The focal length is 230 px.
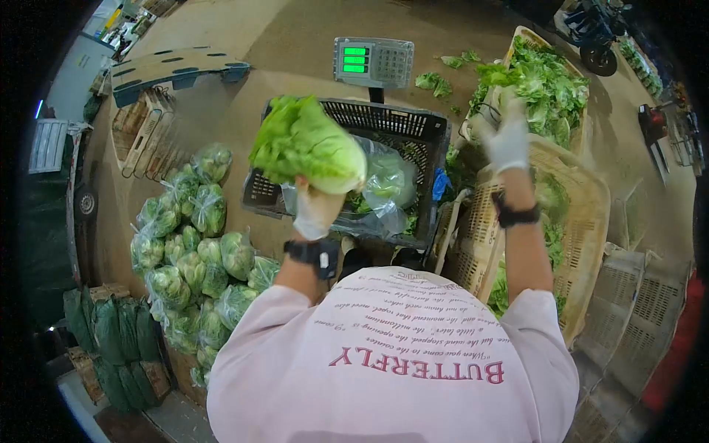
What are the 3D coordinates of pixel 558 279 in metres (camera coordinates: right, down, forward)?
(0.754, 0.209, 0.624)

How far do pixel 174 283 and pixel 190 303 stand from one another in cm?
20.9

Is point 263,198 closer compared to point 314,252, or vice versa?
point 314,252

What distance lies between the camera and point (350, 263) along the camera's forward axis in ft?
4.140

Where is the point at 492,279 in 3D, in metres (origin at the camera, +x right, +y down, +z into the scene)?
(0.299, 0.124, 0.463)

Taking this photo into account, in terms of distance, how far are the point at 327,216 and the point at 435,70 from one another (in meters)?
1.499

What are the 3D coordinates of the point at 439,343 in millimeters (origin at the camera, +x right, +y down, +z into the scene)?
(82, 129, 217)

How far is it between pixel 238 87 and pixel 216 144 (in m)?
0.542

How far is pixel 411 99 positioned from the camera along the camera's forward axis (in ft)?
4.298

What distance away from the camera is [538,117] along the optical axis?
1.825ft

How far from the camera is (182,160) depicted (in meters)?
1.219

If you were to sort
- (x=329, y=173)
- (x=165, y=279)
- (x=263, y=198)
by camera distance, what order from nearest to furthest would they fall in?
1. (x=329, y=173)
2. (x=263, y=198)
3. (x=165, y=279)

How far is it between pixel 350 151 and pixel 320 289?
9.24 inches

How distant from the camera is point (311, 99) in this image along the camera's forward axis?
29.0cm

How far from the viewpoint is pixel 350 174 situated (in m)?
0.326

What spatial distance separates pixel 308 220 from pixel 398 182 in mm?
262

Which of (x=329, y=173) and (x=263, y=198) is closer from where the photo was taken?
(x=329, y=173)

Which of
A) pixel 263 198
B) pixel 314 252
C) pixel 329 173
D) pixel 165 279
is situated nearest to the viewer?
pixel 329 173

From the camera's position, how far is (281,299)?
34.5 cm

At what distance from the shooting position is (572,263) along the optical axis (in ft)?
1.888

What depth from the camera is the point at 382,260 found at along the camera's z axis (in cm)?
127.0

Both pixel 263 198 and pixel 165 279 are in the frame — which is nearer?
pixel 263 198

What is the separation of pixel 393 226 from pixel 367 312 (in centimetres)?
31.9
